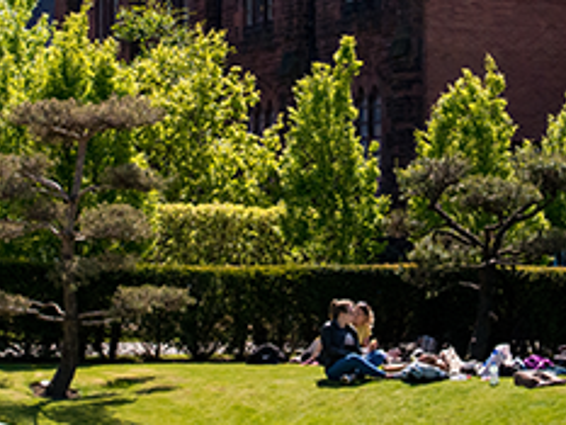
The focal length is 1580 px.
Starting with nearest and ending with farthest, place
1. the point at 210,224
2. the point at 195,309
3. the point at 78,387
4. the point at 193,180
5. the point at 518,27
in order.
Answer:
the point at 78,387
the point at 195,309
the point at 210,224
the point at 193,180
the point at 518,27

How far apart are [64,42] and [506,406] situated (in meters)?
6.86

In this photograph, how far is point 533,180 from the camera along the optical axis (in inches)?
730

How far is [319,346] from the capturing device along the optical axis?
1737cm

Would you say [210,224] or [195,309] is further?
[210,224]

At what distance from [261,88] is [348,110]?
1900 cm

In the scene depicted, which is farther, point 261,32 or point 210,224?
point 261,32

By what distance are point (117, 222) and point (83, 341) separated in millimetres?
4922

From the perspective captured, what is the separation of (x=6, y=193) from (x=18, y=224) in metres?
0.46

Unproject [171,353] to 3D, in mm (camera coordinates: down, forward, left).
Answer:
(1914, 21547, 1516)

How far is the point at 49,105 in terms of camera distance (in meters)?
15.3

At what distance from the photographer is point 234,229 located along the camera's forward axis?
2458 cm

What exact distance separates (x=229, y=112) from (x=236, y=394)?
1929 cm

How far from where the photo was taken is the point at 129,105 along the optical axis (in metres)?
15.3

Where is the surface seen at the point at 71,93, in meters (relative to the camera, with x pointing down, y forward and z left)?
(-1.27, 16.97, 2.26)

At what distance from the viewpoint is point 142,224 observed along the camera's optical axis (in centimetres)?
1528

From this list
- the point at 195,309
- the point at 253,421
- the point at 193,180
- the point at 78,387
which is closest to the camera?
the point at 253,421

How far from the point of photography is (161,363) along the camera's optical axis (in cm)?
1947

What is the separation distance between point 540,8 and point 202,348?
22.4 m

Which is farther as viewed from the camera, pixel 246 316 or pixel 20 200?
pixel 246 316

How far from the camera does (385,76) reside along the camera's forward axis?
39428 mm

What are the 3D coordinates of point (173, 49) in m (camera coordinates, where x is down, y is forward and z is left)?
(-3.83, 37.30, 2.57)

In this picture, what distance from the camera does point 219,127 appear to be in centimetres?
3387
